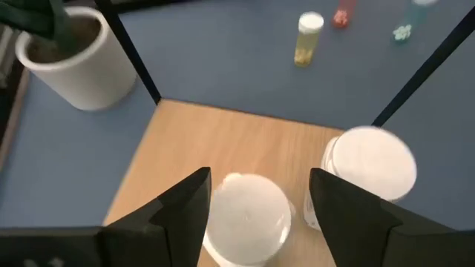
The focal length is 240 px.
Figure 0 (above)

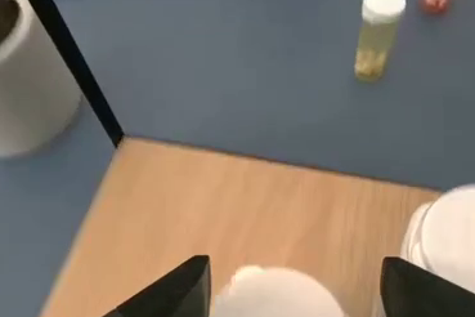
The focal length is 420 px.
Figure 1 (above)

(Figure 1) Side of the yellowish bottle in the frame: right.
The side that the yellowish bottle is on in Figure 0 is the right.
